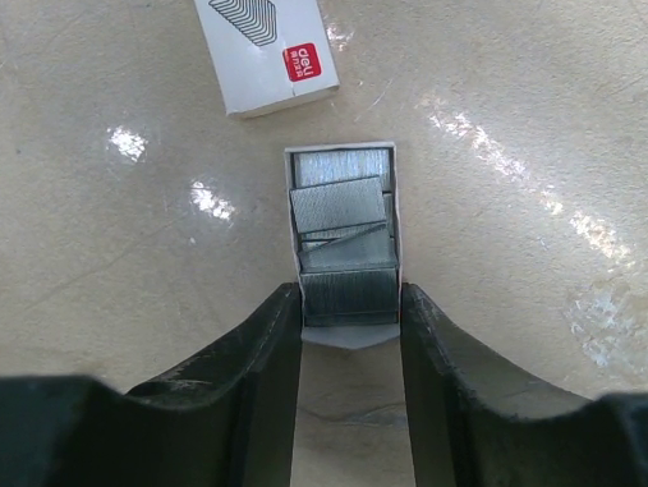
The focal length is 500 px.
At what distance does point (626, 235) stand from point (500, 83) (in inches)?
2.30

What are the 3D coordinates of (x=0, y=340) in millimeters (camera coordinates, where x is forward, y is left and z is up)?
(166, 103, -31)

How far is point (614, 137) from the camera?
0.138m

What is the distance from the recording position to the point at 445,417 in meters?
0.077

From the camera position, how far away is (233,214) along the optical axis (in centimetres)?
15.2

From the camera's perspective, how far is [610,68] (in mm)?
135

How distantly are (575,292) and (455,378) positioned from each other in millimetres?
88

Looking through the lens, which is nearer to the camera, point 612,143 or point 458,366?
point 458,366

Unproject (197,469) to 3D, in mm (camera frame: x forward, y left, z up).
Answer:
(57, 14, -25)

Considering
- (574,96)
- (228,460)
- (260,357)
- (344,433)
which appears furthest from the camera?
(344,433)

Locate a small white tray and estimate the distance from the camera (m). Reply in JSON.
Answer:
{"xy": [347, 335], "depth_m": 0.145}

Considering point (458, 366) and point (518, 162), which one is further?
point (518, 162)

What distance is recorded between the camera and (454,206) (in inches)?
5.73

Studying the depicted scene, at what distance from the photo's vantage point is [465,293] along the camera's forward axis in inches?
5.88

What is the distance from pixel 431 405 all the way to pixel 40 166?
0.134m

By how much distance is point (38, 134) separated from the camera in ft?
0.505

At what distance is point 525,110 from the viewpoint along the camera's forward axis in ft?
0.457

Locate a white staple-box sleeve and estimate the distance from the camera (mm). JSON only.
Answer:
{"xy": [254, 17], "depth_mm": 127}

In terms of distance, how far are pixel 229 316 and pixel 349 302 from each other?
4.0 cm
